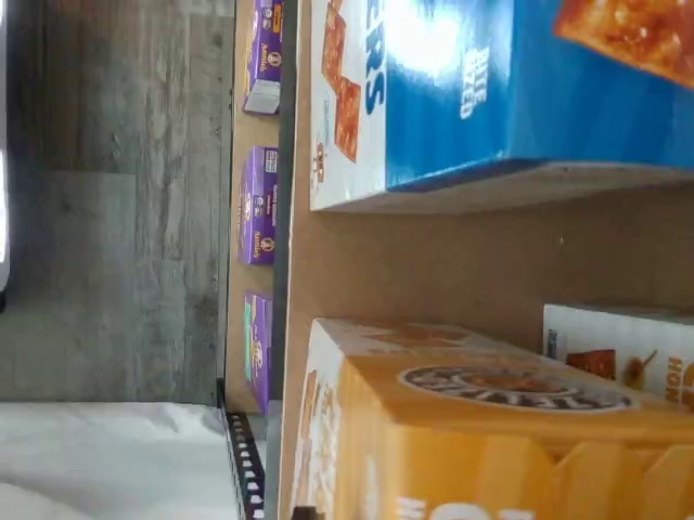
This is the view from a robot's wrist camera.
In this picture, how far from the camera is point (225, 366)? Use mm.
About 976mm from the camera.
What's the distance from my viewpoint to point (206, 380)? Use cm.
Somewhere near 102.6cm.
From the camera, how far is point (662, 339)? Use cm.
Roughly 25.9cm.
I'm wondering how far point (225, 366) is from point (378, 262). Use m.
I'd say 0.694m.
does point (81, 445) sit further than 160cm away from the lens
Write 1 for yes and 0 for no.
0
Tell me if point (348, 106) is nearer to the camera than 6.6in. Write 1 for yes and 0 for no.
0
